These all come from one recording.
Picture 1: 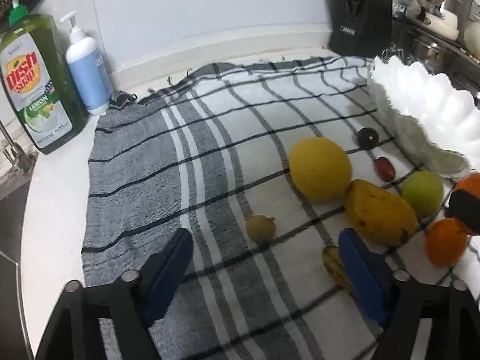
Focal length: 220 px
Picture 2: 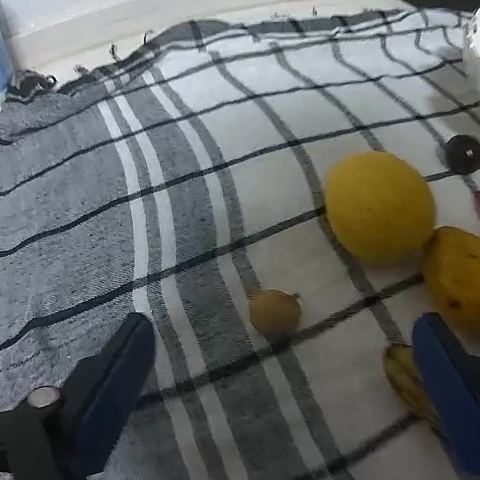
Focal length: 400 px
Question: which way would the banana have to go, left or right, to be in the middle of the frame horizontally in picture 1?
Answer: left

